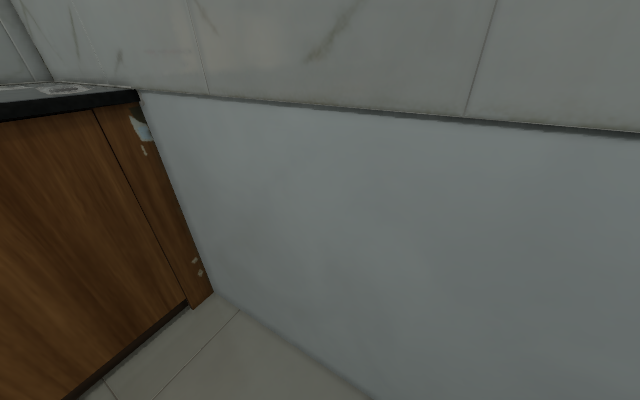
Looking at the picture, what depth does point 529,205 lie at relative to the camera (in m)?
0.277

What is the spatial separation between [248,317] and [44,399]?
560mm

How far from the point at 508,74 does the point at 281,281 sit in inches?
25.67

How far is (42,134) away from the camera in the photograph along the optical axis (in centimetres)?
51.1

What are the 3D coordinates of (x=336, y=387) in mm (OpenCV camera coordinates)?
(53, 599, 749)

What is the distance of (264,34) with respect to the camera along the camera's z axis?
0.345 meters

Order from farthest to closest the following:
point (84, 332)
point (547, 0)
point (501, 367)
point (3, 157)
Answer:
point (84, 332), point (3, 157), point (501, 367), point (547, 0)

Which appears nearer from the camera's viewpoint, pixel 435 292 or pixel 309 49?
pixel 309 49

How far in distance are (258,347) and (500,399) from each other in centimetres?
72.0

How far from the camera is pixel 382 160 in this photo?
348 millimetres

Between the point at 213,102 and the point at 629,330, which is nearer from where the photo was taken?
the point at 629,330

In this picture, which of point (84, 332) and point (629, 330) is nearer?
point (629, 330)

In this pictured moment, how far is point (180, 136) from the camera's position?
61.2cm

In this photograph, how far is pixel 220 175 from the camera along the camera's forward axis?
1.958 feet

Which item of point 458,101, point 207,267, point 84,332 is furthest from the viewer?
point 207,267

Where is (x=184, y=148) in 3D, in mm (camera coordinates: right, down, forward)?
(-363, -138, 629)

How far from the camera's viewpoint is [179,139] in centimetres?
62.1

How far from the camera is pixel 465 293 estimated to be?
0.378 metres

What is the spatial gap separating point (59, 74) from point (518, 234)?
1373mm

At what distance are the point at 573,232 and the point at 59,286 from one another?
1.029 metres

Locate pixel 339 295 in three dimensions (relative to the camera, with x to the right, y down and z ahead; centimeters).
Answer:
(4.7, 23.0, 56.3)

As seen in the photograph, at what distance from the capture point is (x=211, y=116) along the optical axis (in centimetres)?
50.9

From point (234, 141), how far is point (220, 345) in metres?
0.777
